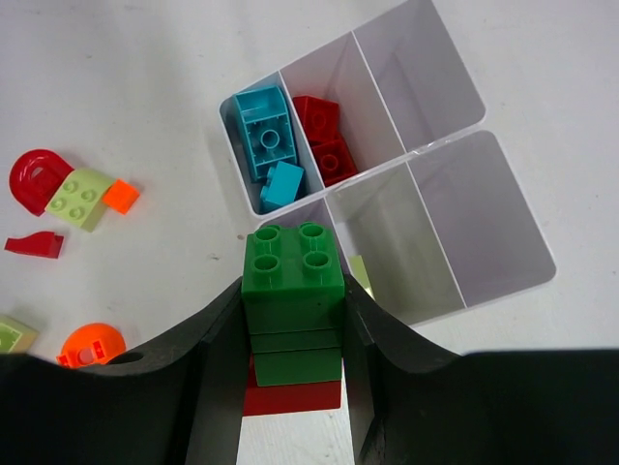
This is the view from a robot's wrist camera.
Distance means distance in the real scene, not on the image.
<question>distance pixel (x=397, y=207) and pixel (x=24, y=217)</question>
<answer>About 0.295 meters apart.</answer>
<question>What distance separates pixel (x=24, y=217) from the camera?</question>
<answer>Roughly 0.307 meters.</answer>
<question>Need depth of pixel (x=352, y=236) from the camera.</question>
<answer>Approximately 0.334 meters.</answer>
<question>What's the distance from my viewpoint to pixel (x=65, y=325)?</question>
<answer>Close to 0.293 meters.</answer>
